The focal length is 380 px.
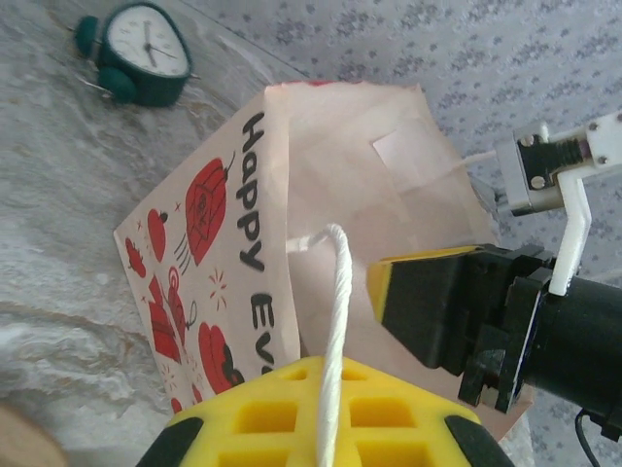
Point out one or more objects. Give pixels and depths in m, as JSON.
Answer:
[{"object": "teal alarm clock", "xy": [146, 43], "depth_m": 0.370}]

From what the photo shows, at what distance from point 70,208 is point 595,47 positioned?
2.283ft

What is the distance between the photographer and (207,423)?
61 millimetres

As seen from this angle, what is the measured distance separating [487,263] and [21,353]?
1.084ft

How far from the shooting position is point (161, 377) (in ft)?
1.101

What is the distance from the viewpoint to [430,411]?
0.064 metres

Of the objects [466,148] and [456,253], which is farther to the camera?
[466,148]

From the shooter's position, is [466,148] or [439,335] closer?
[439,335]

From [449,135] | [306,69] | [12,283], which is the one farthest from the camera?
[449,135]

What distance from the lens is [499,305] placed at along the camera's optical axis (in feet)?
0.569

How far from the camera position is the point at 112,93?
1.155ft

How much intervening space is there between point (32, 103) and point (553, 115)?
0.762 m

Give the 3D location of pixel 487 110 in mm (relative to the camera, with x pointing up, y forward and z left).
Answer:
(217, 667, -302)

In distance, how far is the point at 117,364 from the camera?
322 mm

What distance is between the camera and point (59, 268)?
315mm

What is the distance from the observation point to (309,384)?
0.244 feet

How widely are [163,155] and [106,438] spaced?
26.6 cm

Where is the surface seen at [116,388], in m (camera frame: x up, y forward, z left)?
(-0.130, 0.317, 0.168)
